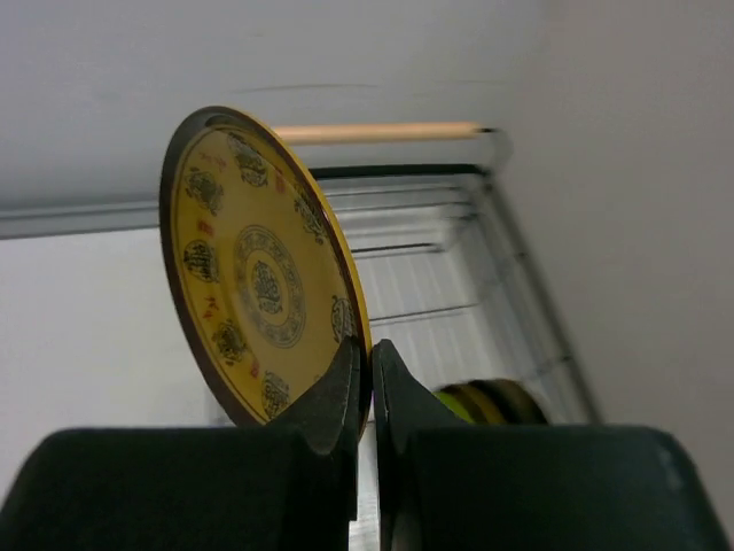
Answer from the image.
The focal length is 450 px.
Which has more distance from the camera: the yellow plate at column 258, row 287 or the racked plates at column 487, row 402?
racked plates

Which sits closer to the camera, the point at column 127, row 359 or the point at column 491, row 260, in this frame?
point at column 127, row 359

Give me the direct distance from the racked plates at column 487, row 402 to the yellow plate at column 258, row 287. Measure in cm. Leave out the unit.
26.9

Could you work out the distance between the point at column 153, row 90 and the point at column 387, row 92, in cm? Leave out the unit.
26.8

